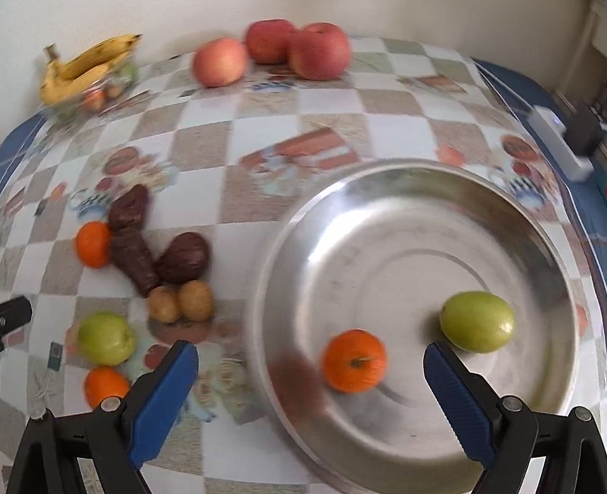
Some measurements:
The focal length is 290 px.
Question: What's the z-distance of the counter at (235,137) from the camera?
a) 10.3 in
b) 5.9 in
Answer: a)

Question: At what distance from the camera does the metal bowl at (409,231) appear?
a) 8.2 in
b) 11.9 in
Answer: a)

Question: Tell me the distance between the camera and the dark brown fruits at (184,258).
a) 6.9 in
b) 10.7 in
Answer: a)

Question: How far is the surface at (249,473) from me, looking through this camera?
a) 2.5 in
b) 5.3 in
Answer: b)

Question: Say the depth of the surface at (330,153).
a) 9.6 in
b) 17.2 in
c) 3.0 in
d) 5.4 in
Answer: a)

Question: Checking: how far is the surface at (381,91) from my camera right now?
a) 11.5 in
b) 8.1 in
Answer: a)

Question: Determine the additional camera distance of the surface at (253,46) over the surface at (266,129).
a) 2.2 in
b) 3.9 in
Answer: a)

Question: What's the length of the vector from the metal bowl at (409,231) to the surface at (249,473)?
a) 8.0 in
b) 2.6 in
c) 4.5 in
Answer: a)

